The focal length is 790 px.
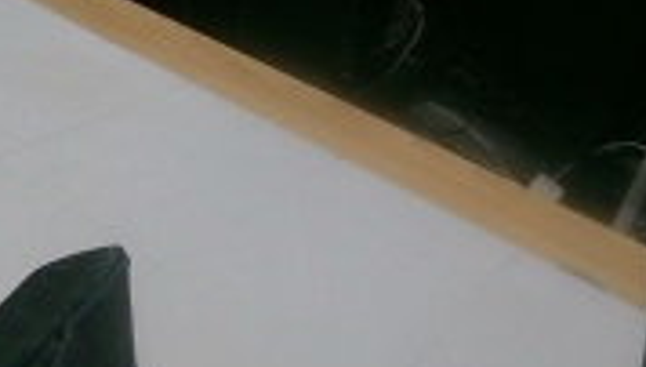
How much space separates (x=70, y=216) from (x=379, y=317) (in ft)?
0.515

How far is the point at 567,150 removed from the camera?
187.5 centimetres

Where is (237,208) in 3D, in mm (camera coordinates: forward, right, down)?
(411, -44, 14)

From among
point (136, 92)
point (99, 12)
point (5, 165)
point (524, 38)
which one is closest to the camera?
point (5, 165)

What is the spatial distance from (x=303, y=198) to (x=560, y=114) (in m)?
1.562

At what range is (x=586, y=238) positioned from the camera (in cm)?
48.2

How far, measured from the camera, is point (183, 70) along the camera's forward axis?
1.884ft

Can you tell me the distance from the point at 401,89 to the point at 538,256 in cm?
164.4

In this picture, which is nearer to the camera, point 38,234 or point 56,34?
point 38,234

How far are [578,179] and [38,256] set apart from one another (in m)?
1.616

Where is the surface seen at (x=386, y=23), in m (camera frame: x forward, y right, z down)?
(1.975, 0.155, -0.382)

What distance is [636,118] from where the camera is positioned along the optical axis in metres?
1.697

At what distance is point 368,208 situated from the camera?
0.431 metres

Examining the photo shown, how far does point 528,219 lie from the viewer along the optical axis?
0.489 meters

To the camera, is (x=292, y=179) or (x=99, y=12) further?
(x=99, y=12)

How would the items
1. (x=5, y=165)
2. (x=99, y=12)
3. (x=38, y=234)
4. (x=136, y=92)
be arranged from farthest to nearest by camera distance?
(x=99, y=12)
(x=136, y=92)
(x=5, y=165)
(x=38, y=234)

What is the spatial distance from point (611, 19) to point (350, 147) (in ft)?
4.490

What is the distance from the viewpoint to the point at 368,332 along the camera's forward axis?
0.348m

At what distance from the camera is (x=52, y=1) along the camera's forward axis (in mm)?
642

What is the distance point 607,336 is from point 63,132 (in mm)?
308

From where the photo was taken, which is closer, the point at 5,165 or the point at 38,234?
the point at 38,234

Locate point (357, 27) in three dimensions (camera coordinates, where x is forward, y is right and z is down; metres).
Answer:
(1.856, 0.080, -0.351)

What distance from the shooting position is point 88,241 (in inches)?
14.55
